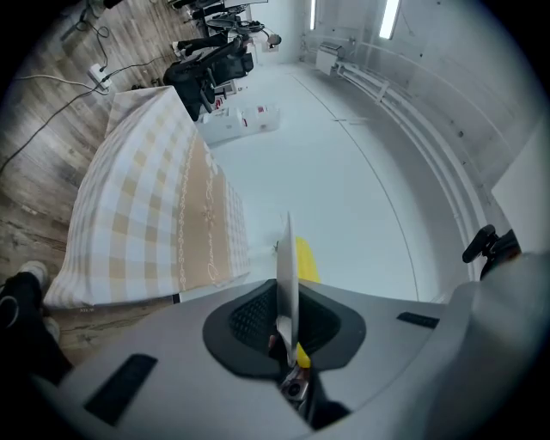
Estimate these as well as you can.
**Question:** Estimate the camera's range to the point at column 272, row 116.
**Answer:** 133.7 cm.

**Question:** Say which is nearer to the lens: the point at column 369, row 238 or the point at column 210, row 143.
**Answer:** The point at column 369, row 238.

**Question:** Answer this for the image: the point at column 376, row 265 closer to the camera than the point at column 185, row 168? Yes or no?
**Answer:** No.

